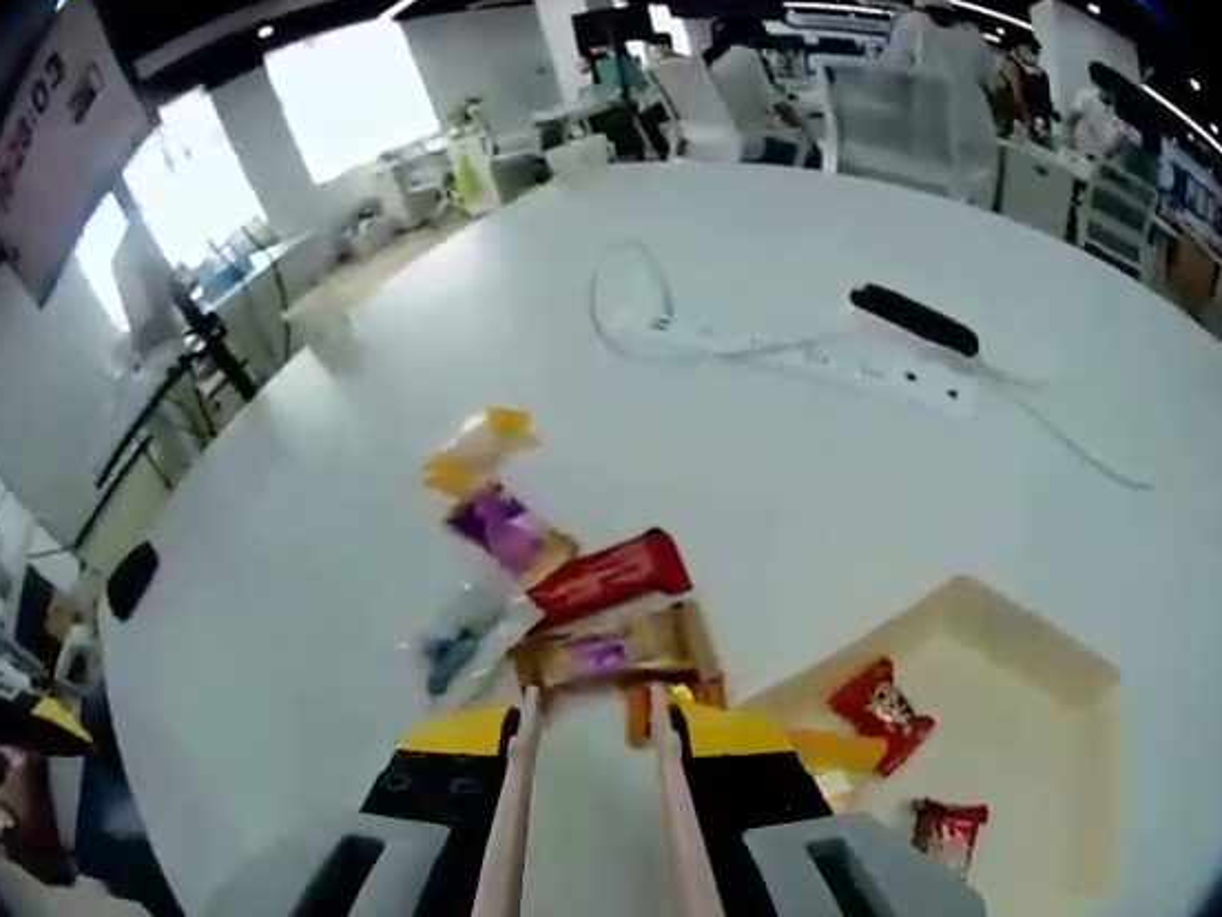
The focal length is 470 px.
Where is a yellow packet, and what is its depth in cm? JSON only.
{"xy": [492, 435], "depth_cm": 29.3}
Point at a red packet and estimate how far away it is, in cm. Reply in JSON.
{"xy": [871, 701], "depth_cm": 15.0}
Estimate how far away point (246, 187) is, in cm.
261.0
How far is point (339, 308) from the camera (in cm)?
46.0
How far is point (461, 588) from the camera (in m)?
0.25
